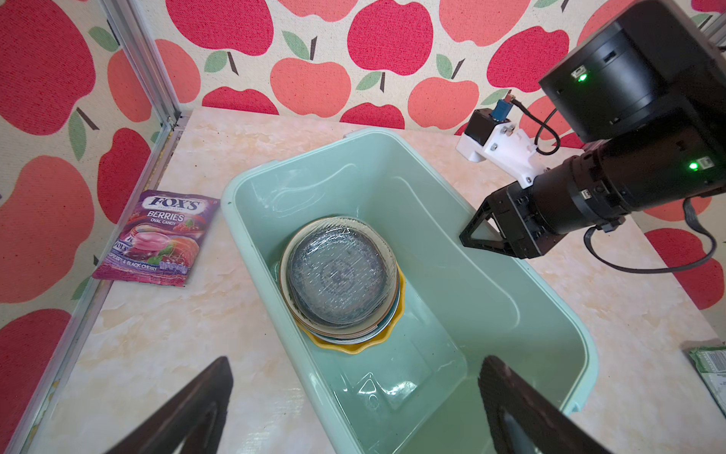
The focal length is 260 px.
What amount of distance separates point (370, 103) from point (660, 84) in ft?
1.857

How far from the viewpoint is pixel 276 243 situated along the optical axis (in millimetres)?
386

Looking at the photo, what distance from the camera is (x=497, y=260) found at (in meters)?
0.308

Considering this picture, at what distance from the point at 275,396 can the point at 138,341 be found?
20.3cm

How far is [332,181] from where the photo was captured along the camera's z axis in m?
0.380

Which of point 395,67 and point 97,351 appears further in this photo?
point 395,67

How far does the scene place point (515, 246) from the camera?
0.250m

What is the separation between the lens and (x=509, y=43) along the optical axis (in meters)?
0.579

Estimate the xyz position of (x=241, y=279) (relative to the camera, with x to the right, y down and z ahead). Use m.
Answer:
(-0.200, 0.080, 0.415)

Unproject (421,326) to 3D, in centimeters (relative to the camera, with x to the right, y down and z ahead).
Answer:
(9.7, 15.5, 43.1)

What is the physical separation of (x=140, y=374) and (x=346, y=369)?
0.888ft

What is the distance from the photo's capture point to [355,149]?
0.367 m

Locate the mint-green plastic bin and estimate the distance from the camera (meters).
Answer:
[299,161], 0.316 meters

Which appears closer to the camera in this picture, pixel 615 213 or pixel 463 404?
pixel 615 213

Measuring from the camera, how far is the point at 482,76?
24.81 inches

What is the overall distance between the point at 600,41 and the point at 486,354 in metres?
0.355

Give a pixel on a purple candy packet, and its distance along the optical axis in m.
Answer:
(155, 235), 0.394 m

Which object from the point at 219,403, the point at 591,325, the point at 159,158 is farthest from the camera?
the point at 159,158

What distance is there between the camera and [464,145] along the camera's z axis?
0.287 m
